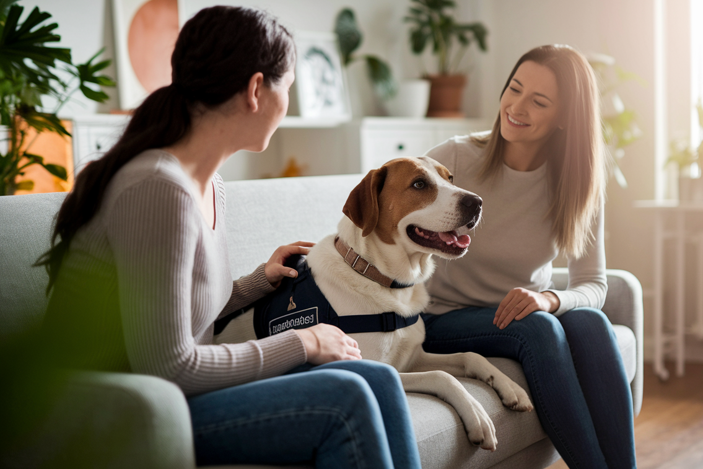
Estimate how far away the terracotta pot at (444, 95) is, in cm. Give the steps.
Opposite edges: (444, 74), (444, 117)
Physical span ≈ 27.1 cm
Apparent span = 117 − 74 = 43 px
Focal length ≈ 650 px
Depth = focal length × physical span ÷ apparent span = 650 × 27.1 ÷ 43 = 409.7 cm
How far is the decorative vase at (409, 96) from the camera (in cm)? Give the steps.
Opposite edges: (382, 102), (428, 102)
Physical span ≈ 27.7 cm
Apparent span = 428 − 382 = 46 px
Depth = focal length × physical span ÷ apparent span = 650 × 27.7 ÷ 46 = 391.4 cm
